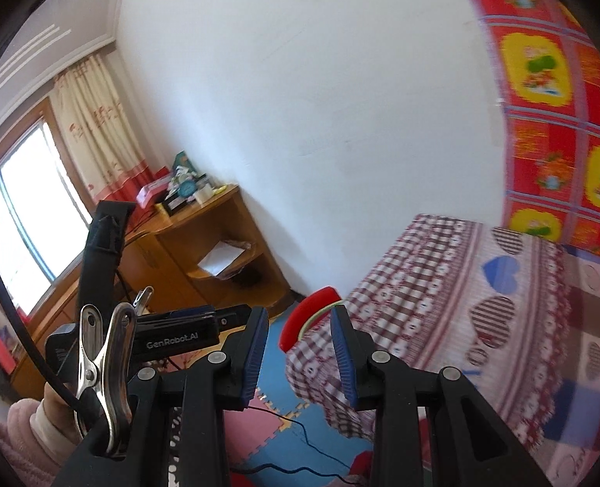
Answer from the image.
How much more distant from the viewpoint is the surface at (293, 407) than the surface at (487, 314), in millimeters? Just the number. 680
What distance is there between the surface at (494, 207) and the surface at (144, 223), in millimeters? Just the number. 1889
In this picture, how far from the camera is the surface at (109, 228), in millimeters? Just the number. 114
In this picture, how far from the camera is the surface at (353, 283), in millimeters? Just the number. 877
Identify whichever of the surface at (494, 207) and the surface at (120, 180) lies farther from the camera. surface at (120, 180)
